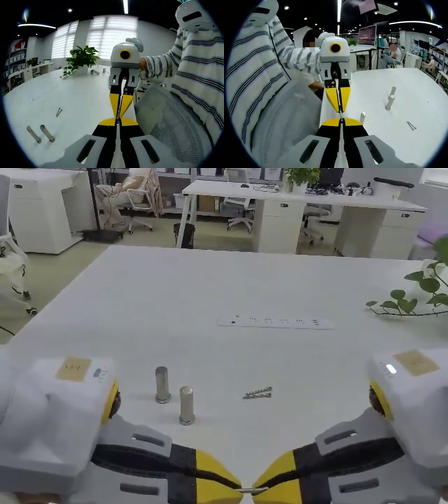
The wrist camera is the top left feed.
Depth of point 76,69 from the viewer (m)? 0.716 m
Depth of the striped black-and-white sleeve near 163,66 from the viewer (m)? 0.270 m
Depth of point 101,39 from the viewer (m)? 2.173 m
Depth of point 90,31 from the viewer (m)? 2.086 m
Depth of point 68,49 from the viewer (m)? 2.422 m
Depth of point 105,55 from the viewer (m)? 2.331 m
